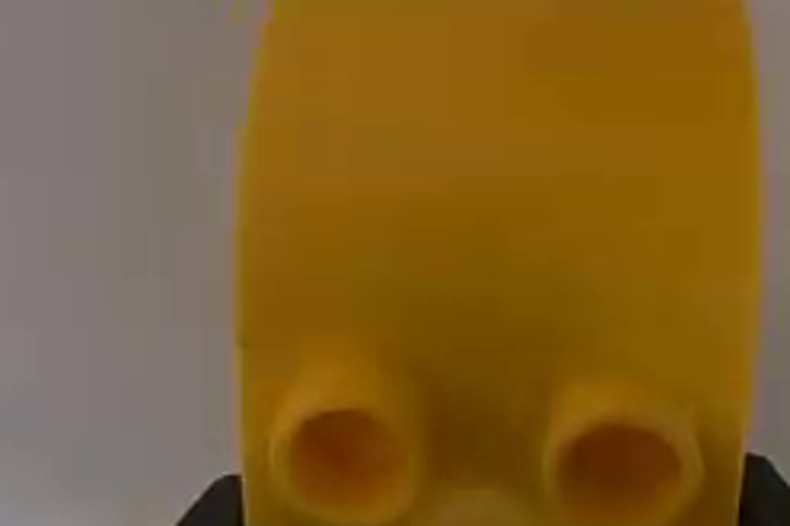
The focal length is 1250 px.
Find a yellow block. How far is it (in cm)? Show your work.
Location: (498, 170)
Opposite edges: (240, 377), (750, 377)
Size in the image = 750 − 240 = 510 px
Actual size ≈ 3.2 cm
Depth = focal length × actual size / size in the image = 1250 × 3.2 / 510 = 7.8 cm
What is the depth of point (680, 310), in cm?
7.4
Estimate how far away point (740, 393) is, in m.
0.076
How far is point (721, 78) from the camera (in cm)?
7.8
